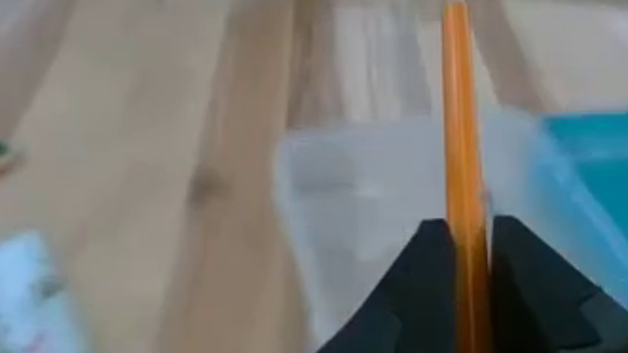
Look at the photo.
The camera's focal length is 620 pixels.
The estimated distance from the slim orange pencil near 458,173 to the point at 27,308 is 20 centimetres.
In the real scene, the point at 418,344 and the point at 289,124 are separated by 29 centimetres, point to point.
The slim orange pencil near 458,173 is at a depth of 10 centimetres.
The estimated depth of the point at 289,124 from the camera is 35 centimetres.
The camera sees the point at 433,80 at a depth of 40 centimetres.
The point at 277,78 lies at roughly 38 centimetres from the camera.
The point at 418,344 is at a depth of 6 centimetres.
